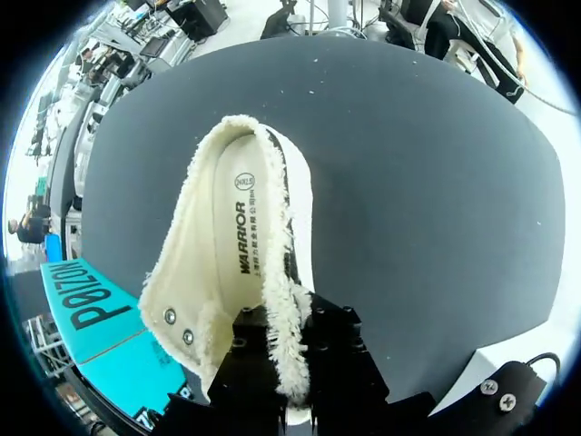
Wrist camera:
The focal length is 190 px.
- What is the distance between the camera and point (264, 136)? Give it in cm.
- Close to 10.4 centimeters.
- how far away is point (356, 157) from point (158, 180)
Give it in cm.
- It's about 22.1 centimeters.
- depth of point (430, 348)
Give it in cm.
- Depth: 13.8 centimeters.
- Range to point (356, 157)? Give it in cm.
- Depth: 15.0 centimeters.
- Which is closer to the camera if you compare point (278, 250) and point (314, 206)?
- The nearer one is point (278, 250).
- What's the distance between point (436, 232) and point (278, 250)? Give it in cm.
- It comes to 14.4 centimeters.
